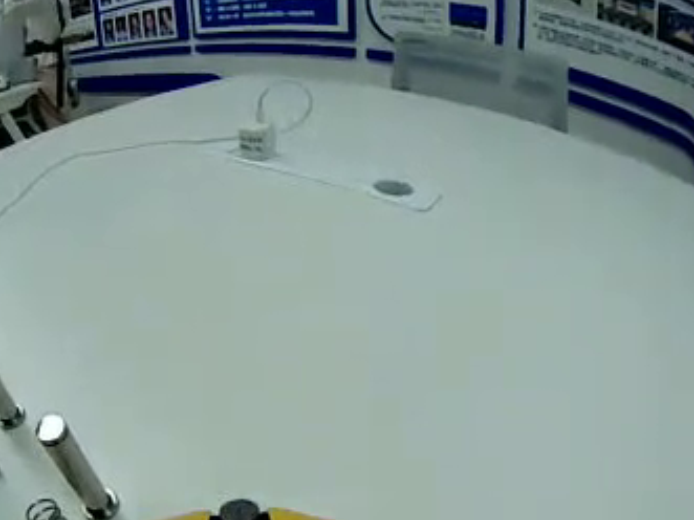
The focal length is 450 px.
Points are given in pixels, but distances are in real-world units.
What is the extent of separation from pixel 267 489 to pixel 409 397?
0.087 metres

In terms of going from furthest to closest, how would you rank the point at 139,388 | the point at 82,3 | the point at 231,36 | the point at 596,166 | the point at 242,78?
1. the point at 82,3
2. the point at 231,36
3. the point at 242,78
4. the point at 596,166
5. the point at 139,388

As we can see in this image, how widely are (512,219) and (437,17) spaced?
6.044 feet

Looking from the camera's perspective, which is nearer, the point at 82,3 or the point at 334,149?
the point at 334,149

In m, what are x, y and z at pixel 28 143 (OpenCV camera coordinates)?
(-0.558, -0.232, 0.629)

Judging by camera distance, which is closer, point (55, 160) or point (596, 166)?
point (55, 160)

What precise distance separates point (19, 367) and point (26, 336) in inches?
1.23

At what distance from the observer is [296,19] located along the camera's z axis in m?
2.202

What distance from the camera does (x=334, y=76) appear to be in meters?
2.294

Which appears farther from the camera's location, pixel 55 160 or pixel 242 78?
pixel 242 78

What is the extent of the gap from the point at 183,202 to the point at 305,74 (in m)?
2.206

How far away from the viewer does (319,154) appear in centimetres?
53.2

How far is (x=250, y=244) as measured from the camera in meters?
0.336

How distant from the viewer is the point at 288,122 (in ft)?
2.181

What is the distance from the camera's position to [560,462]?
18.7 cm

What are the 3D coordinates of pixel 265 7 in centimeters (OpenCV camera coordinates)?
(-38.6, -147.7, 224.3)

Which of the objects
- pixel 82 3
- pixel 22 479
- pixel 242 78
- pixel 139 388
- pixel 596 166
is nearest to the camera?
pixel 22 479

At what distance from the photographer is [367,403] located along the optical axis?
21.2 cm

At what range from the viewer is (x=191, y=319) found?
255mm

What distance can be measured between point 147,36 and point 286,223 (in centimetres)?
319.4

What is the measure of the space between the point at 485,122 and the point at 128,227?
682 mm

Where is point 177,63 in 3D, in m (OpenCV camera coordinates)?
(-1.126, -1.435, 2.771)

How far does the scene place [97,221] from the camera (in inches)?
14.34
